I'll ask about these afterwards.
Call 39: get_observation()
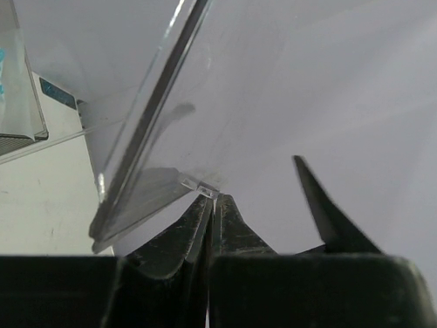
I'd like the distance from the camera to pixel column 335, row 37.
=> 726 mm.
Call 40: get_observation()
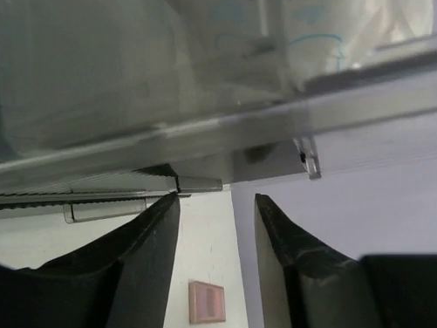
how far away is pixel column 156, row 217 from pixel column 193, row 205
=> 355 mm.
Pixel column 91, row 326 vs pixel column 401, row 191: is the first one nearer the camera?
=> Yes.
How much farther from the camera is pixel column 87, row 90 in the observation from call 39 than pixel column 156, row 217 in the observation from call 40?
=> 636 mm.
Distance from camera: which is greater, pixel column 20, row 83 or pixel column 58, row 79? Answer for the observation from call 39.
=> Pixel column 58, row 79.
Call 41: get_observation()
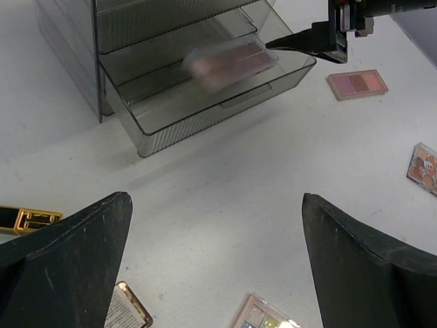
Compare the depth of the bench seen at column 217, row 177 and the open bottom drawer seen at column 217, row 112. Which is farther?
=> The bench.
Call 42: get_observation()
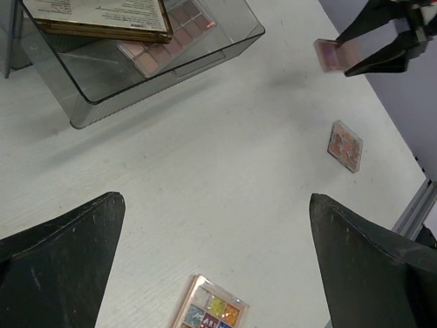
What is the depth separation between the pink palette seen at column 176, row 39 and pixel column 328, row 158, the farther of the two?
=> 177 mm.
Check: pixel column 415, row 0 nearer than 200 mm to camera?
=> No.
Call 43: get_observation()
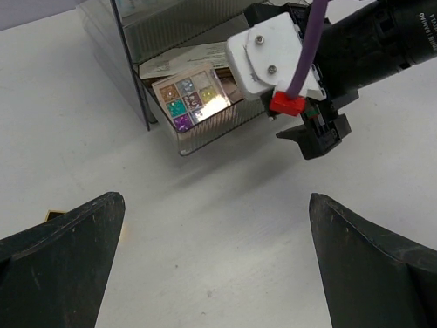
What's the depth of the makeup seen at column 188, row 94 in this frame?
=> 380 mm.
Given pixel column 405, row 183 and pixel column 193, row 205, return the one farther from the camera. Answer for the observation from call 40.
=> Pixel column 405, row 183.
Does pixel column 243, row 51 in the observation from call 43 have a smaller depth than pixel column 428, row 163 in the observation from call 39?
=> Yes.
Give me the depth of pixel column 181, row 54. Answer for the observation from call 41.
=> 424 mm.
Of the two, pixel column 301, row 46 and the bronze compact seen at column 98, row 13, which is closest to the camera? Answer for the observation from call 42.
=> The bronze compact seen at column 98, row 13.
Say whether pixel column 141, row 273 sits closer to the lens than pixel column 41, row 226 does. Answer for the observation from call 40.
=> Yes.
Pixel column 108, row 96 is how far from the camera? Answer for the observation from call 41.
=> 356 mm.
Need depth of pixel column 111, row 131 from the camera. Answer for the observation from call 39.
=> 798 mm.
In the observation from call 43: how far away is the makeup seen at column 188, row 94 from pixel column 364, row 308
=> 320 mm.
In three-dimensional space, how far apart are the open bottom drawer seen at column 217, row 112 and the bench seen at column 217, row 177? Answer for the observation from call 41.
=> 100 mm.
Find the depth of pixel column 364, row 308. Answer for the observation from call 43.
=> 90 mm.
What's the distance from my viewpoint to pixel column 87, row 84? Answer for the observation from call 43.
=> 486 mm.
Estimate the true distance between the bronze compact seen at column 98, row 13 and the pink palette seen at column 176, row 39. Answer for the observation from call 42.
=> 88 mm.
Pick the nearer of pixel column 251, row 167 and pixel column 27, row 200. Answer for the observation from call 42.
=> Pixel column 27, row 200.
